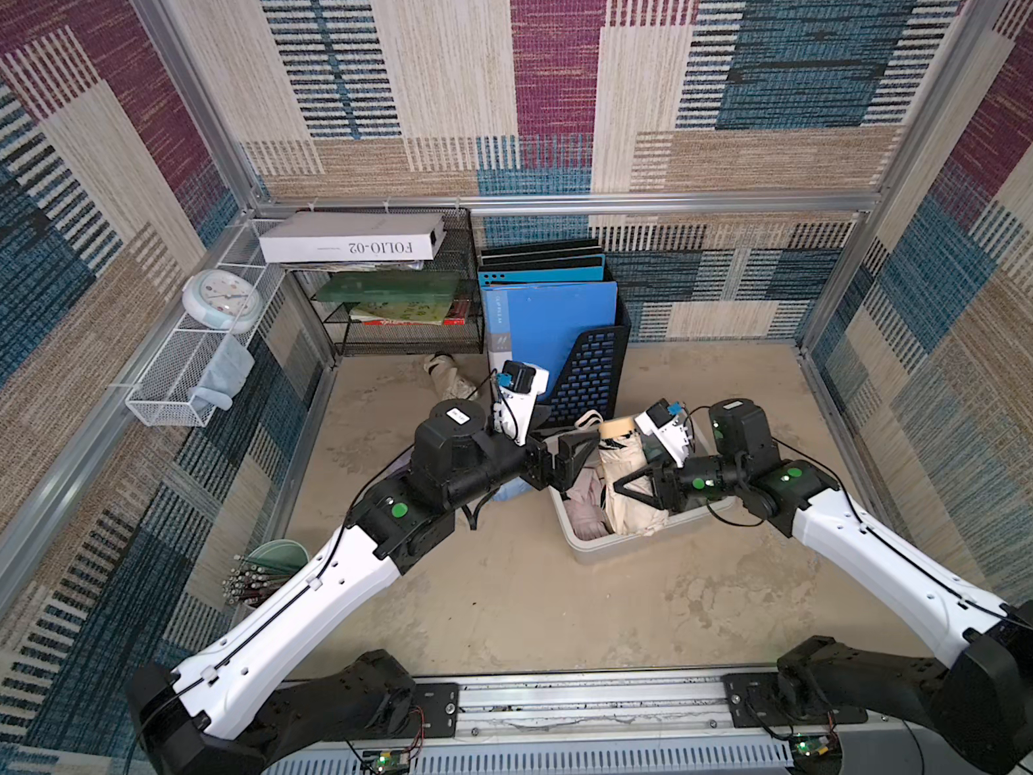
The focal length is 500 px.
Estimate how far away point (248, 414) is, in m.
0.95
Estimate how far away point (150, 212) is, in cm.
71.9
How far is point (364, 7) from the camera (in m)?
0.72
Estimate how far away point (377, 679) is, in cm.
63.6
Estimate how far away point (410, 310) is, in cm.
102.7
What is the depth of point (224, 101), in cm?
81.9
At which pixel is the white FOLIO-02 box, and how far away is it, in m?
(406, 237), 0.805 m
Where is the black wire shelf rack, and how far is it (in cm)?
(434, 306), 104.0 cm
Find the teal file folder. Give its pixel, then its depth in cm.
(589, 268), 96.3 cm
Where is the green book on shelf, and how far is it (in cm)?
(352, 287), 99.4 cm
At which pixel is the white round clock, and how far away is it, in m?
(227, 302), 0.766 m
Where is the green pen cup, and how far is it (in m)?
(271, 554), 0.776 m
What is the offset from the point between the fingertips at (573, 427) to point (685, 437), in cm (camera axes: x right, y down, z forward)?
15.8, 1.5, 3.0
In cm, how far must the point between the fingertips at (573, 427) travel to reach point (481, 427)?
19.8
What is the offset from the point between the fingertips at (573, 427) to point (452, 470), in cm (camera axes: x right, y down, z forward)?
-13.0, 3.3, -15.6
